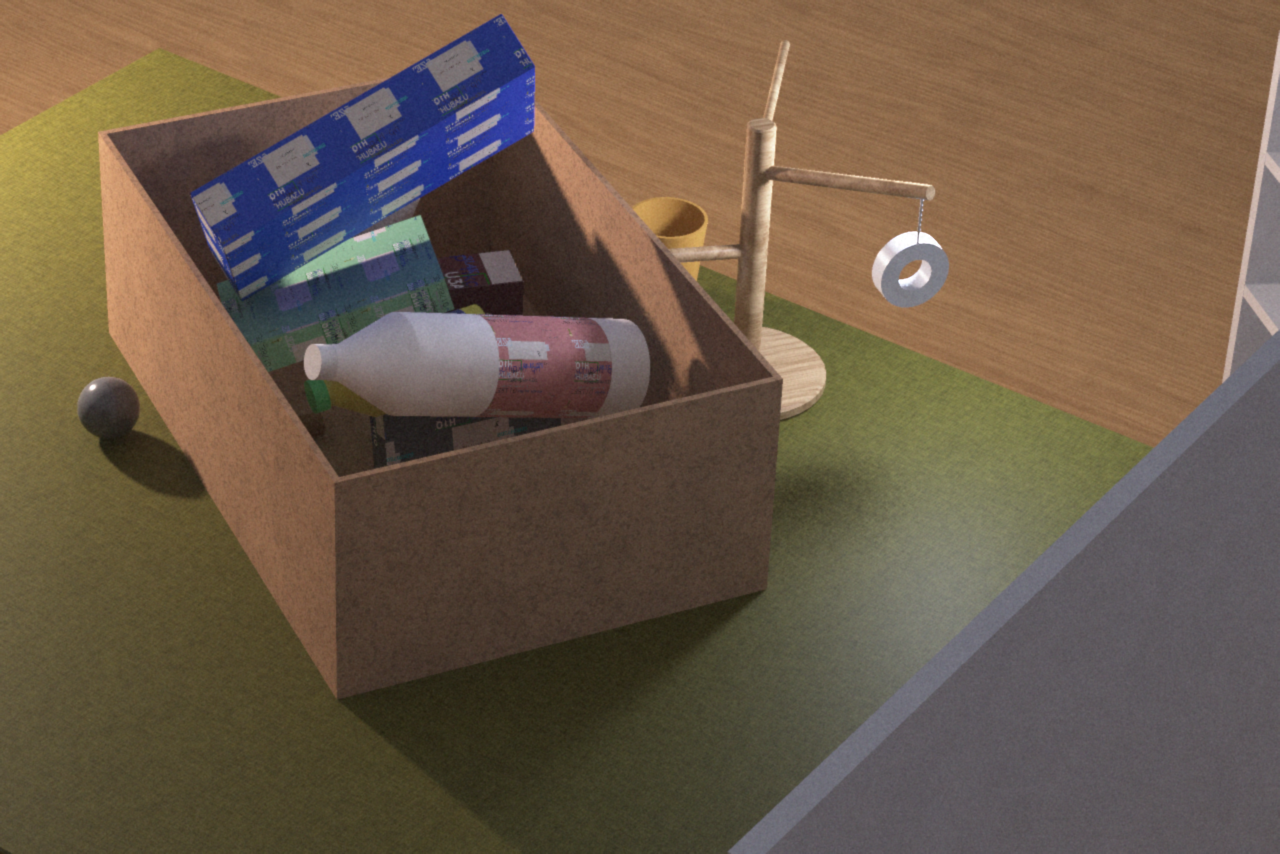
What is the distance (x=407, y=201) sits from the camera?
310.0cm

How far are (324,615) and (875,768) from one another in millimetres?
702

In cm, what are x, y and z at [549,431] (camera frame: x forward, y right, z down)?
(282.0, -7.4, 0.4)

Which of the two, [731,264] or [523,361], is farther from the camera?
[731,264]

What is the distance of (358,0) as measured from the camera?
5.299 m

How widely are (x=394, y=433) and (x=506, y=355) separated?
18.5cm

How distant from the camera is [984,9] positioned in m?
5.359

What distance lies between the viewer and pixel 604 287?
3.200 meters

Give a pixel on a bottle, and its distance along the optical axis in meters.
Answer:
(490, 365), 2.938 meters

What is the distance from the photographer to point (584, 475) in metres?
2.859

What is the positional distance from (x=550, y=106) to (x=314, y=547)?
2.289m

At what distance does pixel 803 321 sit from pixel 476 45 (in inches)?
22.63

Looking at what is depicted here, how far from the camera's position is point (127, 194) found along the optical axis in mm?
3142

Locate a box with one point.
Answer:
(368, 157)

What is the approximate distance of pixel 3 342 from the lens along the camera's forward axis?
3.293 m

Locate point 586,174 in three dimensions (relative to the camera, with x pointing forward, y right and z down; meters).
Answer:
(3.181, -0.049, -0.231)

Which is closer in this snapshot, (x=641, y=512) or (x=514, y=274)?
(x=641, y=512)

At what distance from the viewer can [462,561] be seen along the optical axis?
9.355 feet

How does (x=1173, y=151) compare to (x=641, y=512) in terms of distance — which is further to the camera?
(x=1173, y=151)
